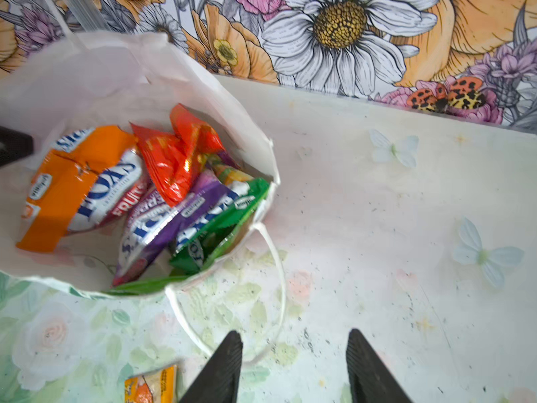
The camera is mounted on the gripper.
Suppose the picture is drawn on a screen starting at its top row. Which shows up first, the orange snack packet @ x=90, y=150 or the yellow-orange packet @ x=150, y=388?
The orange snack packet
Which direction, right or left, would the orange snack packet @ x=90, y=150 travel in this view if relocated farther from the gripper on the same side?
Left
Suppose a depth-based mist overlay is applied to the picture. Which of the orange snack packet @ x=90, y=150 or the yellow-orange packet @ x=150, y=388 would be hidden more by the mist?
The yellow-orange packet
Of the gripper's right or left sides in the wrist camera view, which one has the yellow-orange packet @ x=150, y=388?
Left
